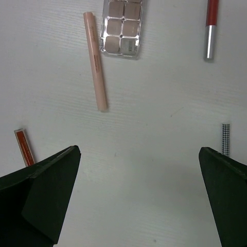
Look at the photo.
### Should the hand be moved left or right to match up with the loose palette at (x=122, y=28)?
left

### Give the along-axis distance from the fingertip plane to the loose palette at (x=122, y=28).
around 18.2 centimetres

